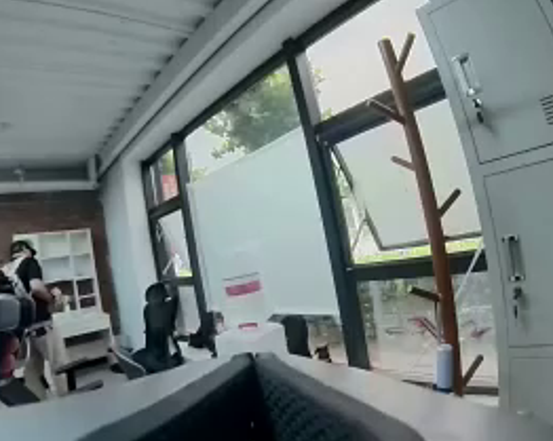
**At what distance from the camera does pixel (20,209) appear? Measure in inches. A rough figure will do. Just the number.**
139

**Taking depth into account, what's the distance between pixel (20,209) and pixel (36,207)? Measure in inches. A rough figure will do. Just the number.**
9

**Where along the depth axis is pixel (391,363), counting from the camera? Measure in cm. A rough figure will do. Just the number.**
187

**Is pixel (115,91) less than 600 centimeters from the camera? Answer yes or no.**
Yes

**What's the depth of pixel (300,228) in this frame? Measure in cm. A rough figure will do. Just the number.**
217

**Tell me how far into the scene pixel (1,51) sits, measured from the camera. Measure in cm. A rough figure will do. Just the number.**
164

